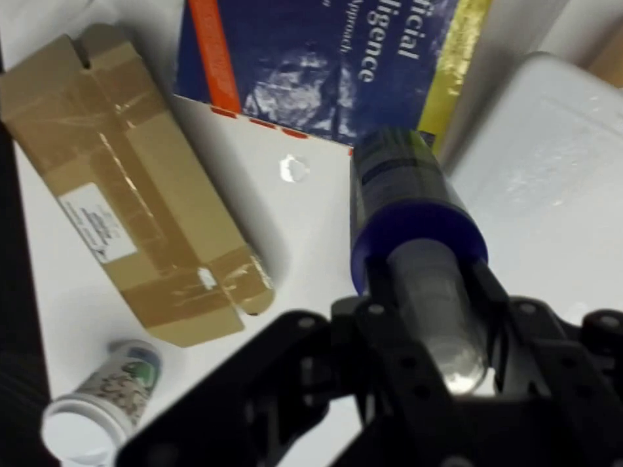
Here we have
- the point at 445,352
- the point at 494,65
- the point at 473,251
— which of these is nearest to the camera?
the point at 445,352

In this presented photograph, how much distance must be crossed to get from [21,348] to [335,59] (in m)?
1.693

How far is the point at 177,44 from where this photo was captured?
455 mm

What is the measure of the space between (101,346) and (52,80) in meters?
0.322

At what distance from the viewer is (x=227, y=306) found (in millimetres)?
490

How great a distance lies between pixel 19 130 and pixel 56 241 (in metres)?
0.151

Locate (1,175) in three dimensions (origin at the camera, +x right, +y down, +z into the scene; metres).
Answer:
(-0.885, -0.165, 1.424)

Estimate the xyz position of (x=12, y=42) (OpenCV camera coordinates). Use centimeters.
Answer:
(-28.7, -18.4, 47.8)

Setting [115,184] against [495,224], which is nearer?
[495,224]

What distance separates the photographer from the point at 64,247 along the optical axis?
21.70 inches

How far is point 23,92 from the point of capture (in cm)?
43.4

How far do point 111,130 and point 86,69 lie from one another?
0.172ft

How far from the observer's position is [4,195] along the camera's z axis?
144.8 cm

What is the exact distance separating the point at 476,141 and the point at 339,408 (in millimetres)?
404

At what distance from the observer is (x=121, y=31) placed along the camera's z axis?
1.398 feet

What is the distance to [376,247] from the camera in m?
0.164

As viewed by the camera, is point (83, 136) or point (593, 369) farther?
point (83, 136)

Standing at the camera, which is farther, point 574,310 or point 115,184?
point 115,184

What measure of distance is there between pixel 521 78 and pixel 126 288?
1.328 feet

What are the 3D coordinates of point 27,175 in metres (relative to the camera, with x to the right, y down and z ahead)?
(-0.299, -0.061, 0.524)

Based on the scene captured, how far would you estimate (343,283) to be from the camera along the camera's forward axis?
529 millimetres

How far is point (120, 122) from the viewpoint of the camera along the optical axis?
43.4cm

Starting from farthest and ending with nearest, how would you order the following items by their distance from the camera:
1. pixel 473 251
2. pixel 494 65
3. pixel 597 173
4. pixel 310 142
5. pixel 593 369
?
pixel 310 142 → pixel 494 65 → pixel 597 173 → pixel 473 251 → pixel 593 369
